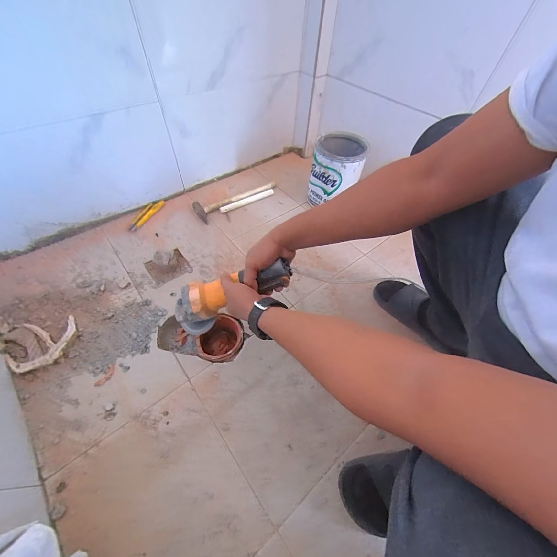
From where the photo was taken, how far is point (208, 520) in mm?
410

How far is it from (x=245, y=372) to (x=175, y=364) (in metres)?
0.16

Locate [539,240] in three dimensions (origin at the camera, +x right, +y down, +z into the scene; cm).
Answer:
(24.8, -3.6, 23.8)

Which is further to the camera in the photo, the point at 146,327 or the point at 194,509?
the point at 146,327

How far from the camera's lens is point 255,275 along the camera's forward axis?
447 millimetres

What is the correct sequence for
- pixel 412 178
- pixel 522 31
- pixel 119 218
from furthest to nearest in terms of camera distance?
pixel 119 218 > pixel 522 31 > pixel 412 178

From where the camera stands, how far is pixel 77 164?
734 millimetres

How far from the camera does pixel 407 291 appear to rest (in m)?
0.66

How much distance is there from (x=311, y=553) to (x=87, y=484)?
0.39 metres

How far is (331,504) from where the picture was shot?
0.43 meters

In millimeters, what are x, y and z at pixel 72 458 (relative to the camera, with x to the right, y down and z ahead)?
(-372, 325, 451)

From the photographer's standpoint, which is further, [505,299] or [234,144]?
[234,144]

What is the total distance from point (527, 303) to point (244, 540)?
20.19 inches

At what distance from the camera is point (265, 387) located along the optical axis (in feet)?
1.76

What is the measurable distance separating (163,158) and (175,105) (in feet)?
0.62

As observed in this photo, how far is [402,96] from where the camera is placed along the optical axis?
0.79 m

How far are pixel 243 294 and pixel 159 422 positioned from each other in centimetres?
31.6

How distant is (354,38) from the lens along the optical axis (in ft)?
2.59

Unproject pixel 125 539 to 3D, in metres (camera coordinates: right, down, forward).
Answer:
(-0.240, 0.410, 0.393)

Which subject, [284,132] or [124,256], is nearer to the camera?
[124,256]

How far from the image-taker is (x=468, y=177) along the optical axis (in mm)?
297

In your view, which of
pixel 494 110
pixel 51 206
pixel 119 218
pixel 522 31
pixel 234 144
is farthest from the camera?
pixel 234 144

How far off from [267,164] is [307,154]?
0.21 metres
